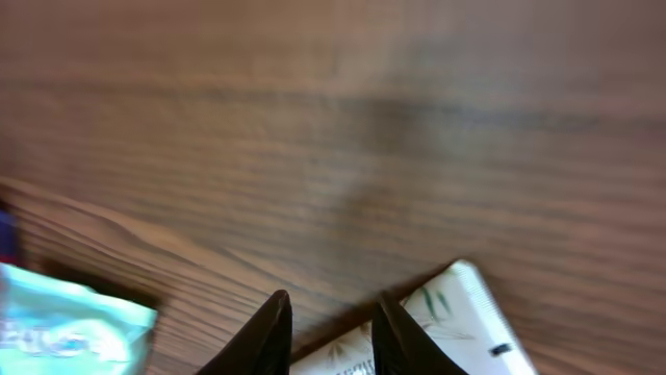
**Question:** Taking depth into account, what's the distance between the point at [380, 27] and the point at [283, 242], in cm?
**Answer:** Approximately 10.9 centimeters.

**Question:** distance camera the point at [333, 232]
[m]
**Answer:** Its depth is about 0.163 meters.

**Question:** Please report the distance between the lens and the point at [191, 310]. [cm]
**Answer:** 18.2 centimeters.

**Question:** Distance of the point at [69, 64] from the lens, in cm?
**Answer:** About 17.8 centimeters.

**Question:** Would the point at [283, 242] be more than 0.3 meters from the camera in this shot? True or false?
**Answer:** False.

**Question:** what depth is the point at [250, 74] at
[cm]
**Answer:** It's roughly 16.1 centimeters from the lens.

